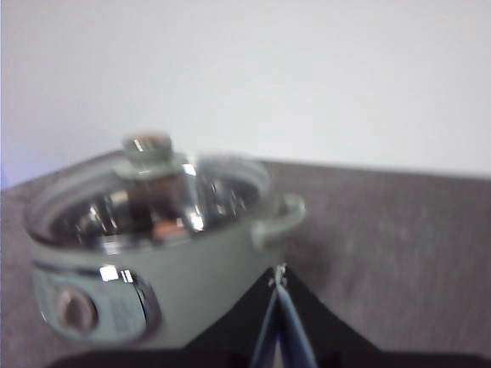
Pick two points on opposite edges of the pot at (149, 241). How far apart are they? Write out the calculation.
True span ≈ 26.0 cm
Edge pixels: (51, 327), (240, 157)
Span in the image = sqrt((240 - 51)^2 + (327 - 157)^2) = 254 px
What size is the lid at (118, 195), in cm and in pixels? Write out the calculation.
True span ≈ 24.1 cm
Edge pixels: (27, 213), (263, 167)
Span in the image = sqrt((263 - 27)^2 + (213 - 167)^2) = 240 px
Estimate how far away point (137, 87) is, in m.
1.00
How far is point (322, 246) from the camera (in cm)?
54.0
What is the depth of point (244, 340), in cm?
8.3
